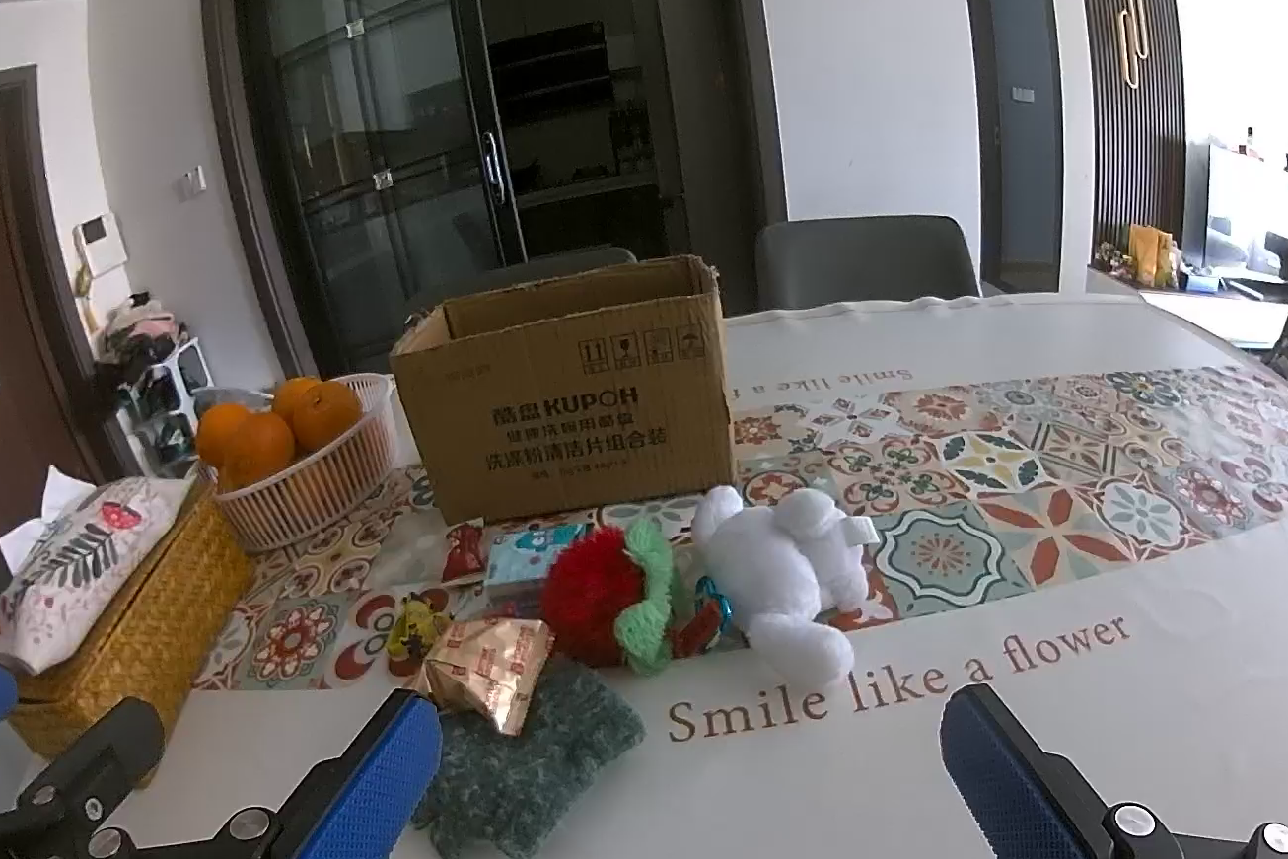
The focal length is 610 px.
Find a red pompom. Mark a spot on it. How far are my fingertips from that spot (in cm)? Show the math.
Where the fingertips would meet: pixel (693, 684), depth ≈ 12.9 cm
Red pompom: pixel (594, 578), depth ≈ 30.5 cm
Ahead = object depth − fingertip depth = 30.5 − 12.9 = 17.6 cm
Right of the fingertips ≈ -4.9 cm
Down from the fingertips ≈ -0.5 cm
Straight-line distance = √(ahead² + right² + down²) = √(17.6² + (-4.9)² + (-0.5)²) = 18.3 cm
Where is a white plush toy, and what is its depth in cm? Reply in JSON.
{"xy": [791, 560], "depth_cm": 31.0}
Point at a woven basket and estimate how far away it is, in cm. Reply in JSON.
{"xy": [188, 618], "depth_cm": 34.7}
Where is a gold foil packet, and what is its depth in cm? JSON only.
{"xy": [484, 667], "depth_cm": 27.7}
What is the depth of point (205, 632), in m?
0.365
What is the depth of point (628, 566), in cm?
30.8
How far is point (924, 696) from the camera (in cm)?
28.4
